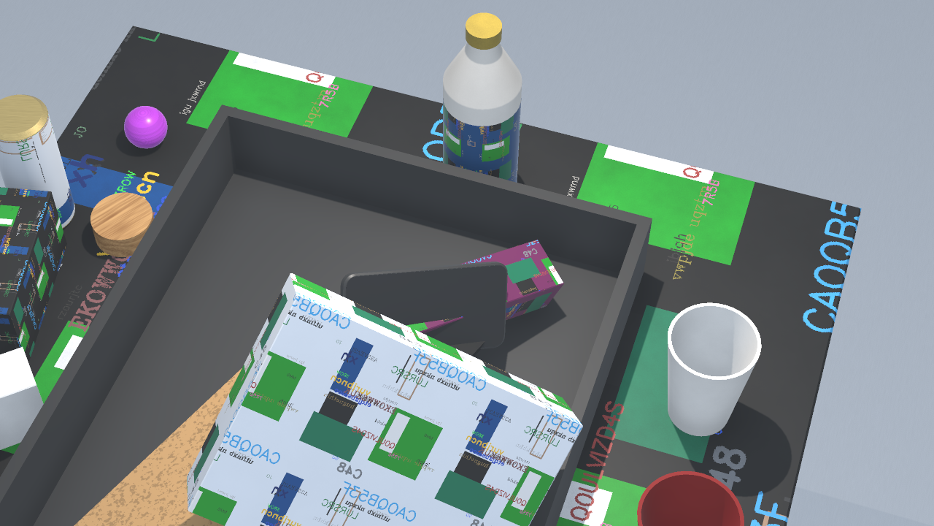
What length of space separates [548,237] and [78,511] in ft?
1.517

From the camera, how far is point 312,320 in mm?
1085

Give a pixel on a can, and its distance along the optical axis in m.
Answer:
(33, 152), 1.365 m

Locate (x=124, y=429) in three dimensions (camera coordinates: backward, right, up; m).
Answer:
(-1.324, -0.282, -0.137)

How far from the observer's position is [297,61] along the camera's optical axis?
8.051ft

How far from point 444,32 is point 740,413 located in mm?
1277

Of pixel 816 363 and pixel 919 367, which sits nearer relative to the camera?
pixel 816 363

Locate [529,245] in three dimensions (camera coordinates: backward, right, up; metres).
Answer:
(-1.382, 0.054, 0.015)

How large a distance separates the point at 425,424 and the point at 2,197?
48.4 centimetres

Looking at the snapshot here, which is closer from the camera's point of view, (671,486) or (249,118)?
(671,486)

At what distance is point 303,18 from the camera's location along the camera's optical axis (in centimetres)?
251.1

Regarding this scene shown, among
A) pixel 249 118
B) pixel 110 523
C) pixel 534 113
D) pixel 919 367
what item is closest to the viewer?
pixel 110 523

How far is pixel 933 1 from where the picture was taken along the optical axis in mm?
2549

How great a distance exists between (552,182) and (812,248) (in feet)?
0.802

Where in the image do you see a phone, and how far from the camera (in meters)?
(438,299), 1.302 meters

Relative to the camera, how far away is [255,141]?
1457mm

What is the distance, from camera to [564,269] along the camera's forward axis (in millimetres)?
1430

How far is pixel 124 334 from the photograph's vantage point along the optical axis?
134.5 centimetres

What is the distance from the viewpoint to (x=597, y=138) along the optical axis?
236.4cm
